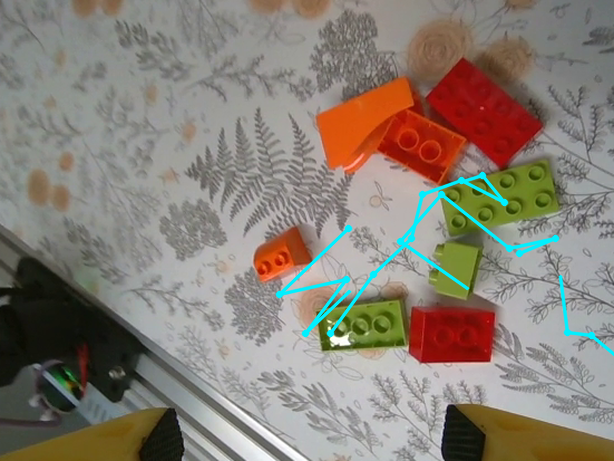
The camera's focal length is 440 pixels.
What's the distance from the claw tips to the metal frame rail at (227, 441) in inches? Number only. 12.5
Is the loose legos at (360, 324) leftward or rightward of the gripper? right
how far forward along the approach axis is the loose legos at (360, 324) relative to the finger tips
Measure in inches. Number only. 7.5
